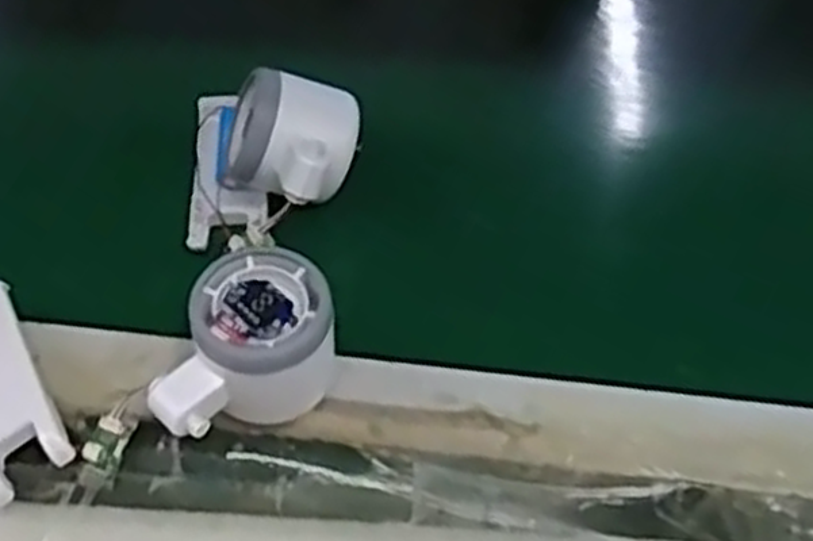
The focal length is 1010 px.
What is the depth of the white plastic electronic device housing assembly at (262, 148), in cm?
50.4
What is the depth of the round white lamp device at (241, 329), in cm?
42.5
